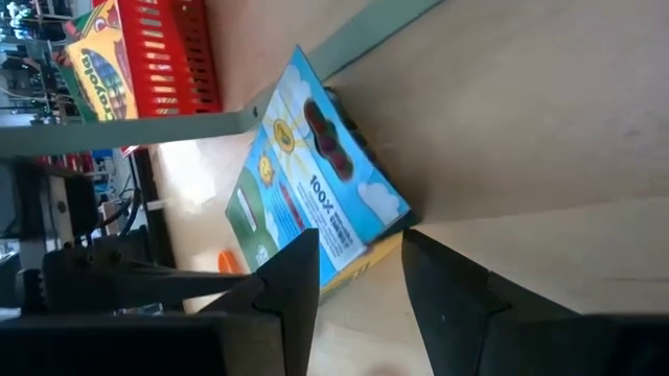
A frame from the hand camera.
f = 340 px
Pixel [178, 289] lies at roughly 16.0 cm from the camera.
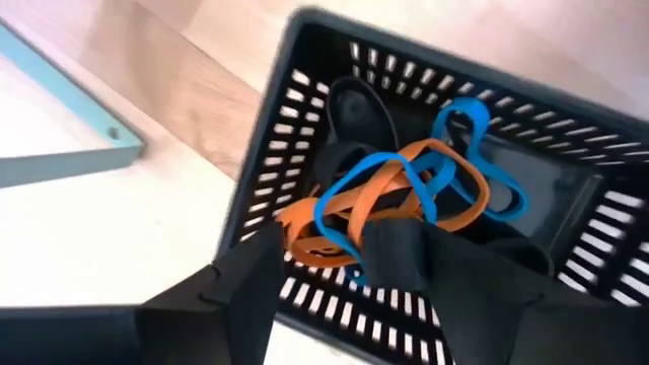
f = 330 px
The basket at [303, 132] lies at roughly 15.1 cm from the camera.
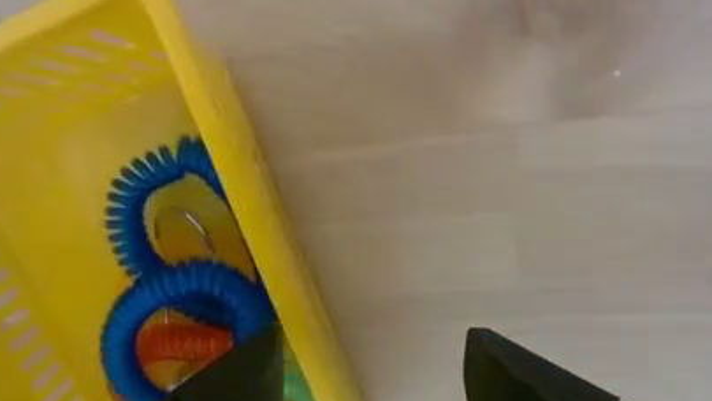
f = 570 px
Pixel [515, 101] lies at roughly 15.9 cm from the camera.
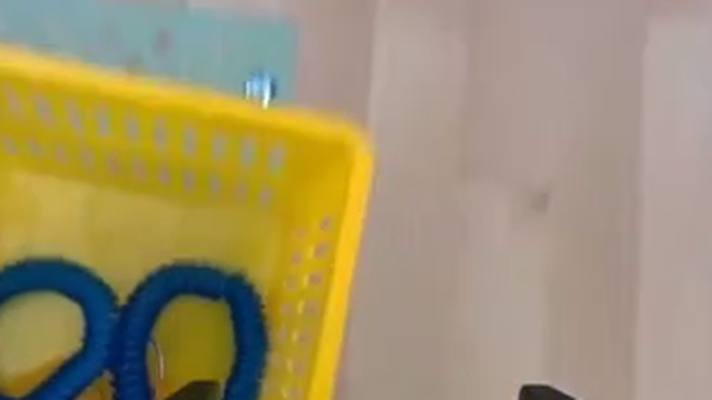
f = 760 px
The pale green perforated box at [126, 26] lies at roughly 36.4 cm from the camera.
